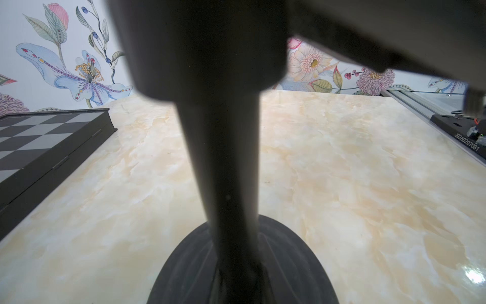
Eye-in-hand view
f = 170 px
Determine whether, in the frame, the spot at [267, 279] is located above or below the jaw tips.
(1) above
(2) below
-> 2
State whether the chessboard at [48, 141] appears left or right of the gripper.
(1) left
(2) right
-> 1
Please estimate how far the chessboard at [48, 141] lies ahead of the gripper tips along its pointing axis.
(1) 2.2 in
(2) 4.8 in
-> 2
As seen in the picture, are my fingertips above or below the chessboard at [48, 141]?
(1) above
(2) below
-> 2
